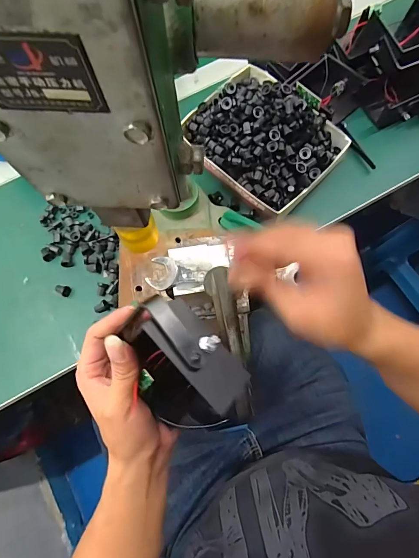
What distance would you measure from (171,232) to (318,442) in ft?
1.340

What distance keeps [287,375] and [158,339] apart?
41.8cm

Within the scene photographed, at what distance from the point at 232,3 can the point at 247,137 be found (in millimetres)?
348

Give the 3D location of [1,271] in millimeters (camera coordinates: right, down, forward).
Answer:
(-297, -11, 491)

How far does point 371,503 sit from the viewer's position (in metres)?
0.256

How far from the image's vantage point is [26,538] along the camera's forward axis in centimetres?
88.5

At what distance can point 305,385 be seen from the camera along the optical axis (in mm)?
576

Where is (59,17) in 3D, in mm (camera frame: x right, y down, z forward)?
(-40, -70, 92)

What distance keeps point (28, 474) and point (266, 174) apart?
1.017 meters

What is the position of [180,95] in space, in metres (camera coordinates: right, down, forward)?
(-0.047, -0.301, 0.560)

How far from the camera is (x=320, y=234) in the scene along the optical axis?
24.6 centimetres

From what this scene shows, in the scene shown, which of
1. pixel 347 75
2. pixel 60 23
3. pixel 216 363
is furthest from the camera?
pixel 347 75

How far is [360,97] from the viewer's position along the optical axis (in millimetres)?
526

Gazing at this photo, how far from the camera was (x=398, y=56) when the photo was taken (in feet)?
1.541

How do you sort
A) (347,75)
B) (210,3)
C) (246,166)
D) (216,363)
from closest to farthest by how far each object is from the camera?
(210,3), (216,363), (246,166), (347,75)

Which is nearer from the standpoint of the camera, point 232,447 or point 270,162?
point 270,162

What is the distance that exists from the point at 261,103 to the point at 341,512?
0.471 m

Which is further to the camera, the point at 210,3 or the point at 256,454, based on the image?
the point at 256,454

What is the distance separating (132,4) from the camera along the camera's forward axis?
8.9 cm

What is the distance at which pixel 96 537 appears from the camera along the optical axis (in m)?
0.298

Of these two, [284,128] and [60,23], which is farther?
[284,128]

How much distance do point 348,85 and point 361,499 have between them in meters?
0.549

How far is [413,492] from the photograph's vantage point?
25.5 centimetres
